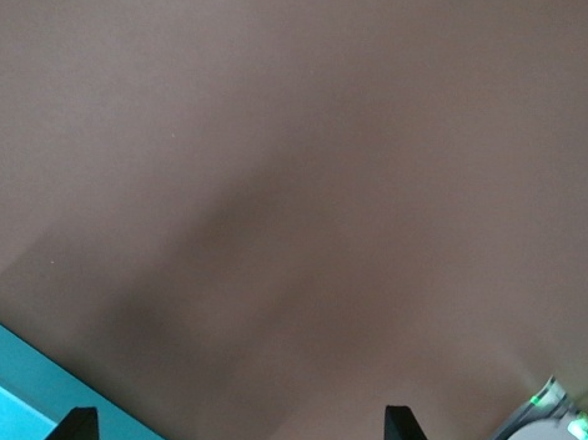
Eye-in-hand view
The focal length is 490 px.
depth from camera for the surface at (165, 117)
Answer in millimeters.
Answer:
452 millimeters
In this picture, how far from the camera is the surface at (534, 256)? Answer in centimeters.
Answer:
61.0 centimeters
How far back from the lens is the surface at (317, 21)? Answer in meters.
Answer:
0.476 meters
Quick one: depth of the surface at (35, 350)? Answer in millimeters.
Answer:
454 millimeters
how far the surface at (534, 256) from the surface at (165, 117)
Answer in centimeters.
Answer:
47.1 centimeters
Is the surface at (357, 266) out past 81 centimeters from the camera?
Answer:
No
